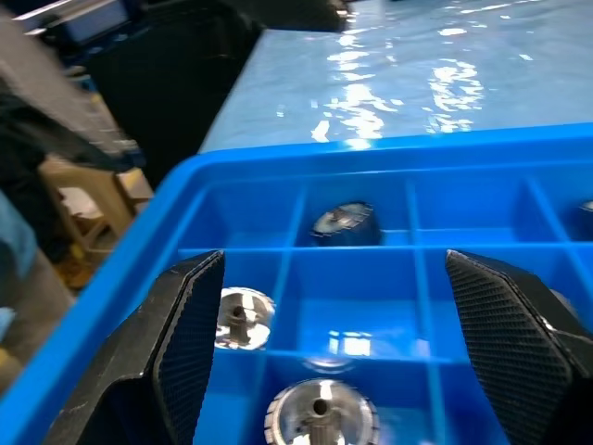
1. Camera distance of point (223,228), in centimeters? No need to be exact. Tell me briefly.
The z-distance from the camera to point (223,228) is 20 cm.
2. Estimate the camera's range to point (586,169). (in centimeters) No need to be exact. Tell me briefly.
Point (586,169) is at a depth of 16 cm.
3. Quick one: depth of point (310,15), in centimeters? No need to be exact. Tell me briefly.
From the lens, point (310,15) is about 10 cm away.
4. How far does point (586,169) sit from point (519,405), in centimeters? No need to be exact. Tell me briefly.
In the real scene, point (519,405) and point (586,169) are separated by 13 cm, point to point.
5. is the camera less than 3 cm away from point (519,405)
Nope.
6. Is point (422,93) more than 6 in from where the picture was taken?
Yep.
